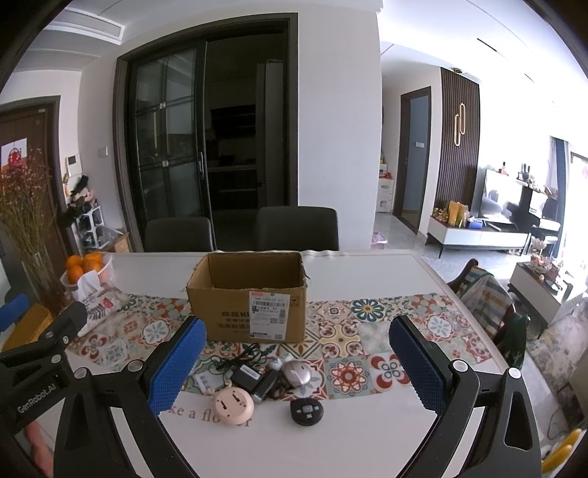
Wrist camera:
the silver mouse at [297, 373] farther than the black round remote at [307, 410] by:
6.9 centimetres
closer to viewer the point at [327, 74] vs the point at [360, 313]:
The point at [360, 313]
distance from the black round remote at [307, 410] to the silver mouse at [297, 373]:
8.1 centimetres
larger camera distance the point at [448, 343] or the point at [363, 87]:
The point at [363, 87]
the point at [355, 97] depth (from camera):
128.2 centimetres
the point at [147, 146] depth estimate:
145.9 centimetres
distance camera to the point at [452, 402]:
4.7 centimetres
